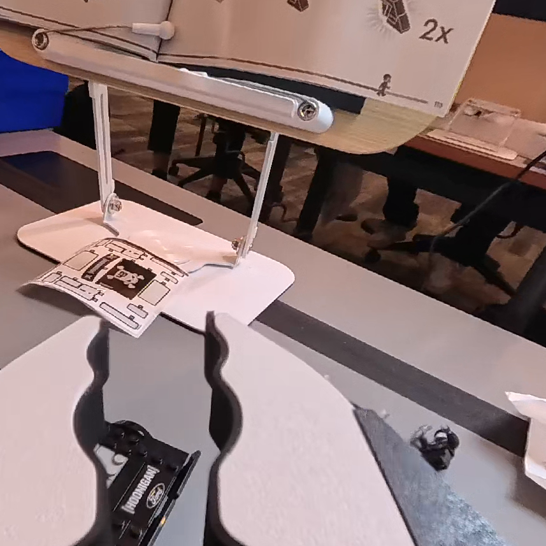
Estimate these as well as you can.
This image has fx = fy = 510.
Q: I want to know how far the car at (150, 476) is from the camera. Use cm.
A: 21.4 cm.
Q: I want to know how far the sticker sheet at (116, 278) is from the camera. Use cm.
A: 39.1 cm.
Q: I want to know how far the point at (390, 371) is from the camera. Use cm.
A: 41.3 cm.
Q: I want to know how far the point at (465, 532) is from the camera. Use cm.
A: 7.4 cm.
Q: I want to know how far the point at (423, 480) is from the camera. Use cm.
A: 8.3 cm.
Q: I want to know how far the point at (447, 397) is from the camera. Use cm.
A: 40.6 cm.
